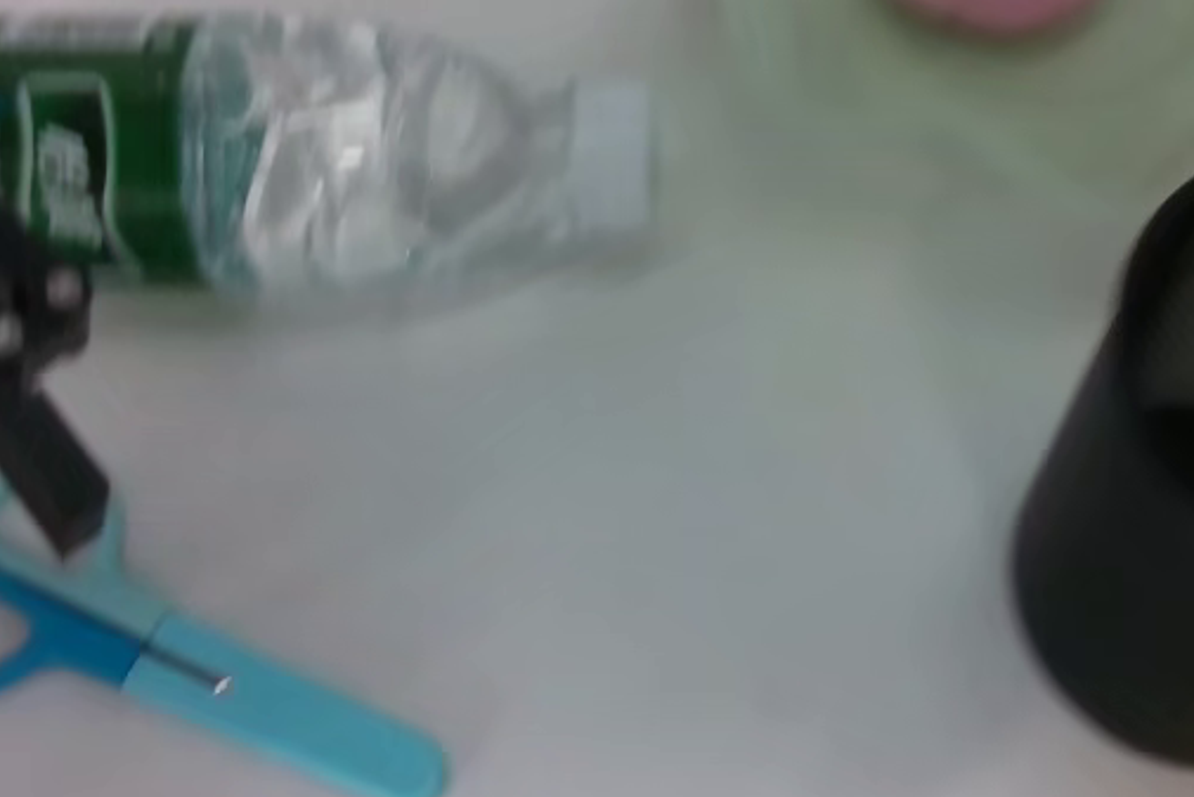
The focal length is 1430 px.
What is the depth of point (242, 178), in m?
0.30
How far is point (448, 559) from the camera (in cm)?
31.2
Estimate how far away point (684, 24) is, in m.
0.38
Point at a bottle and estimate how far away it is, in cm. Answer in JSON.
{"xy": [254, 152], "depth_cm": 30.2}
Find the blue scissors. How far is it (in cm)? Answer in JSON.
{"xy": [95, 625], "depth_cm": 29.7}
